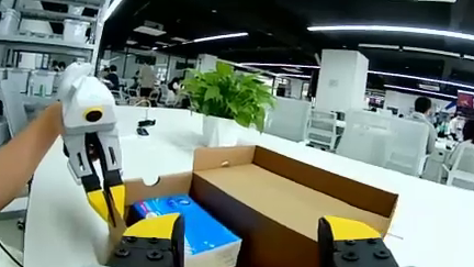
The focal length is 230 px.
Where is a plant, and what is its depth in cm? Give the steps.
Location: (228, 93)
Opposite edges: (190, 78), (264, 110)
Size in the image = √((264 - 190)² + (110 - 78)²) = 81 px
Real size ≈ 31.3 cm
Distance from the camera = focal length × real size / size in the image = 230 × 31.3 / 81 = 88.9 cm
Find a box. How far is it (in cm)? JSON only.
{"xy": [264, 195], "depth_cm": 32.9}
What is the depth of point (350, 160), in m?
1.00
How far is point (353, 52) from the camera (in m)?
4.80
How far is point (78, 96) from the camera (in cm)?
22.6
